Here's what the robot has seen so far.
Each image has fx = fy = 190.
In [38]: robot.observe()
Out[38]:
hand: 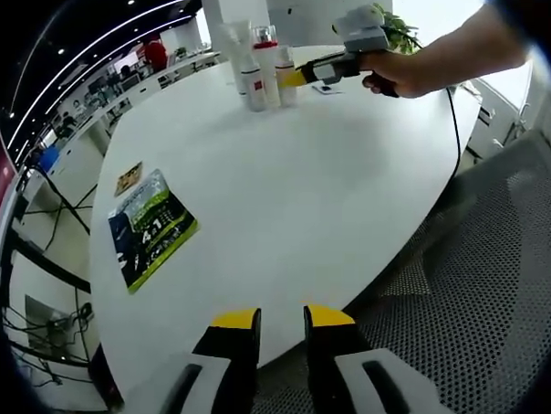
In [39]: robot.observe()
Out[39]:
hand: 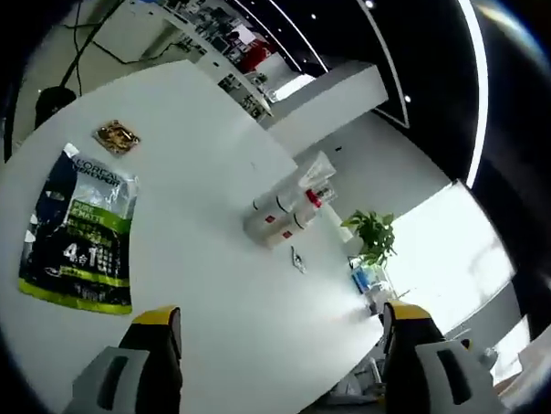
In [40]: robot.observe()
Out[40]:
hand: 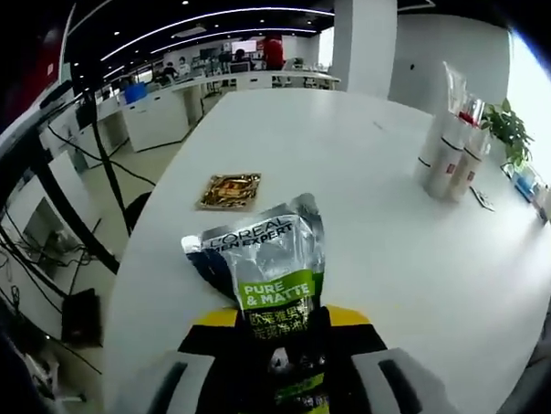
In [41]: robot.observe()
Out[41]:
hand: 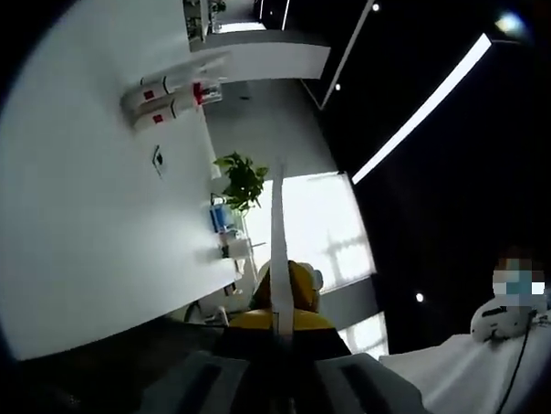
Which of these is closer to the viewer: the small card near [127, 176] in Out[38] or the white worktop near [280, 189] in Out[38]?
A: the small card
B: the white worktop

B

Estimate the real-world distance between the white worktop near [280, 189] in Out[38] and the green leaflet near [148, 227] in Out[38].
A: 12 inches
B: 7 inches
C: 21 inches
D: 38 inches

B

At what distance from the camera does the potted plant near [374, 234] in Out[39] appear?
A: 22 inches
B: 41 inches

B

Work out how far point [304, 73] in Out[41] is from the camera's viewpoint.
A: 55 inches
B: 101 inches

B

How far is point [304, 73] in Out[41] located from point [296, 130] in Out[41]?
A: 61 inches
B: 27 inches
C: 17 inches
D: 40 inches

D

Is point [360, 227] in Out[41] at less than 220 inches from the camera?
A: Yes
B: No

A

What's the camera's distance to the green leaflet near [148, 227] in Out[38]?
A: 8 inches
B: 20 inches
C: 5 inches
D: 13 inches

A

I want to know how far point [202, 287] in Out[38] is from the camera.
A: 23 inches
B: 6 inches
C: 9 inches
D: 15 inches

B

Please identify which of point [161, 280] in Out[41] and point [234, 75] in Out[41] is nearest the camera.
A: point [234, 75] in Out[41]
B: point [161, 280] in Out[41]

B

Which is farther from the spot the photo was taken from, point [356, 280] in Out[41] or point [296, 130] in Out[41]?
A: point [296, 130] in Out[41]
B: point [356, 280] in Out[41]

A

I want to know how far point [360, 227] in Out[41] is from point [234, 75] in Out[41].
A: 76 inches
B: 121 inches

B

